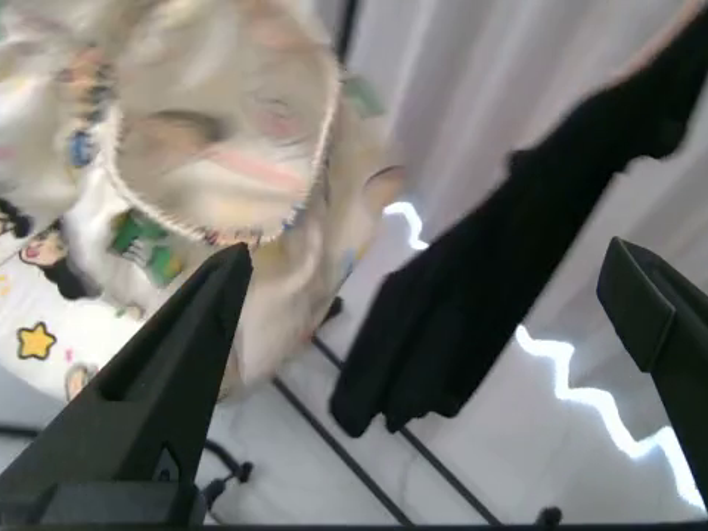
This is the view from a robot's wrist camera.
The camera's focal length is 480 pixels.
[request] Quick one: depth of the spot at (608, 345)?
1. 0.29 metres
2. 1.15 metres
3. 2.28 metres
4. 0.58 metres
[reply] 2
[request] What's nearer the camera in this picture, the spot at (497, 466) or the spot at (527, 339)?
1. the spot at (497, 466)
2. the spot at (527, 339)
[reply] 1
[request] So which is further, the spot at (288, 462) or the spot at (434, 174)?
1. the spot at (434, 174)
2. the spot at (288, 462)
[reply] 1
[request] The spot at (592, 354) or the spot at (593, 78): which one is farther away from the camera?
1. the spot at (593, 78)
2. the spot at (592, 354)
[reply] 2
